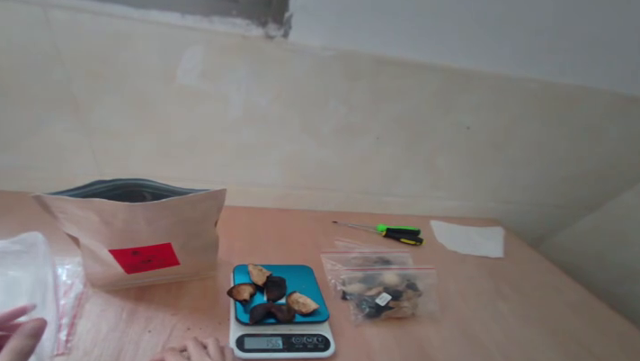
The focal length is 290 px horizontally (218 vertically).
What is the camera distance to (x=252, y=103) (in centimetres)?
50.2

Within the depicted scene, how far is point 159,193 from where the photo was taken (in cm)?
27.9

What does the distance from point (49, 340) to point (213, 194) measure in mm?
297

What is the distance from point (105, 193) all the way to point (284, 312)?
27.2 centimetres

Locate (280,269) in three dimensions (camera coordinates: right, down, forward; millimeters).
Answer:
(-57, 179, 415)

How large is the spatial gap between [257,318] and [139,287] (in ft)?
0.612

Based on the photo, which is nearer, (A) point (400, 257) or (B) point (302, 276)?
(B) point (302, 276)

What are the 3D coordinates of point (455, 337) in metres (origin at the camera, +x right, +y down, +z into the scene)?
(0.200, 0.300, 0.405)

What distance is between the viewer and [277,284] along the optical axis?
0.368m

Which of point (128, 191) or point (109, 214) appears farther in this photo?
point (128, 191)

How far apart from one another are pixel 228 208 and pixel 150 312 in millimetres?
353

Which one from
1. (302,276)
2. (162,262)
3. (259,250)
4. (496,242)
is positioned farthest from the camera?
(496,242)

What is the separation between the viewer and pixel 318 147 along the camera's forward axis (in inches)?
23.17

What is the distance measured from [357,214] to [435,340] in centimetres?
37.5

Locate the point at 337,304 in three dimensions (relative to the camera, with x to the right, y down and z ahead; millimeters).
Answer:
(31, 242, 398)

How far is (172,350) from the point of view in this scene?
226 millimetres

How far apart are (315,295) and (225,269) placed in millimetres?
157

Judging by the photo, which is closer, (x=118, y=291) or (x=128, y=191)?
(x=128, y=191)

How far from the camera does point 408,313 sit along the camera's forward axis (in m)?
0.402

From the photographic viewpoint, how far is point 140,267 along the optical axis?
0.967 feet

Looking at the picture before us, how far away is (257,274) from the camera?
0.371 m

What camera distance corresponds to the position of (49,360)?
210mm

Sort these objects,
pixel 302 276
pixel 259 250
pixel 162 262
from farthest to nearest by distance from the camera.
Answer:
pixel 259 250 > pixel 302 276 > pixel 162 262
